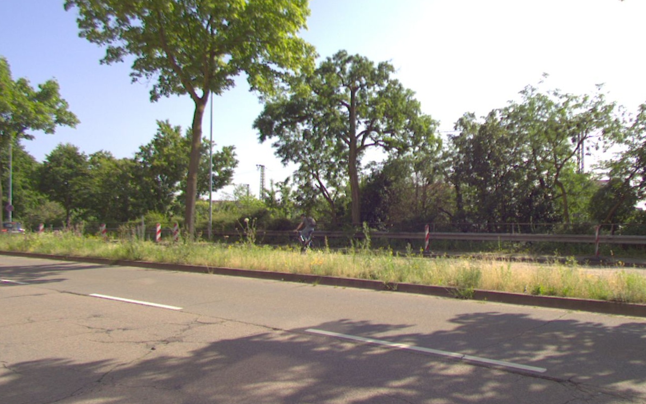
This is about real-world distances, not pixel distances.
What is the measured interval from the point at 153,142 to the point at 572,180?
28374 mm

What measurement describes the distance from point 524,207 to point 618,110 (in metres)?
6.12

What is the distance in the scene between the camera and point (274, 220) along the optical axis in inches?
1372

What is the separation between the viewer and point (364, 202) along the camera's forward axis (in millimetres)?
29669

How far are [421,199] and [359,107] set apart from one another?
8.89 meters

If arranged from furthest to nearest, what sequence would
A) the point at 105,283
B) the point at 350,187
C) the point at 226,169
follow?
the point at 226,169 > the point at 350,187 > the point at 105,283

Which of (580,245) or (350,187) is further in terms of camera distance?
(350,187)

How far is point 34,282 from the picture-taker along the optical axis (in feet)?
43.0

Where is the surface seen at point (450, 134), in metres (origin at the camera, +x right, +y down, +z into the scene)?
(6.16, -3.18, 25.10)

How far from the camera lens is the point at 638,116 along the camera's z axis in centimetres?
2239

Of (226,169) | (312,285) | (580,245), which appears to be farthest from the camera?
(226,169)

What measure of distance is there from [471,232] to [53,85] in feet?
72.4

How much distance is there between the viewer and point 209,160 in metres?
40.2

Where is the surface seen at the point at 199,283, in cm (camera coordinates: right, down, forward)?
(-261, 169, 1182)

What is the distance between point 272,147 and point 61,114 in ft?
35.4

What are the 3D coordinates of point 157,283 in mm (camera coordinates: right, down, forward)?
(-3499, 1711, 11933)

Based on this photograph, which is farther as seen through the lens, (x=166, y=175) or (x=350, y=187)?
(x=166, y=175)

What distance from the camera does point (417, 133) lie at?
2876 centimetres

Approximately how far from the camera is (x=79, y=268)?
1624cm

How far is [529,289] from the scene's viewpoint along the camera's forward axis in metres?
8.11

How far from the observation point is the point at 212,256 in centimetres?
1444

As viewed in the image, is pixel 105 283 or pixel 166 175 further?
pixel 166 175

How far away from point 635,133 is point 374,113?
477 inches
